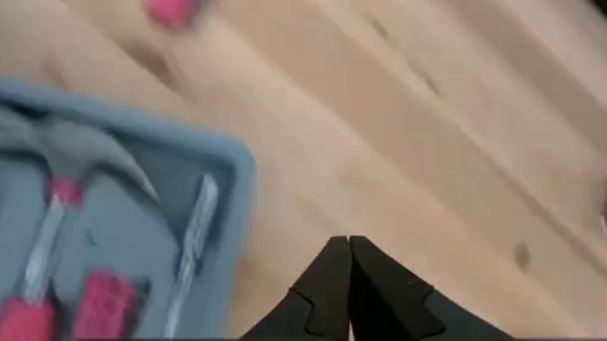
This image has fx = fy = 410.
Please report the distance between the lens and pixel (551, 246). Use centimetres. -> 25.1 centimetres
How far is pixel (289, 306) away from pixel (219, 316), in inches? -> 4.9 inches
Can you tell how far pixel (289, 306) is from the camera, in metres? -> 0.067 metres
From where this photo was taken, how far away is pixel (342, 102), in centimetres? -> 22.8 centimetres
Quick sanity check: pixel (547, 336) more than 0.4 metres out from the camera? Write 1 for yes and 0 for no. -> 0
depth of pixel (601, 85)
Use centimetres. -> 27.5 centimetres
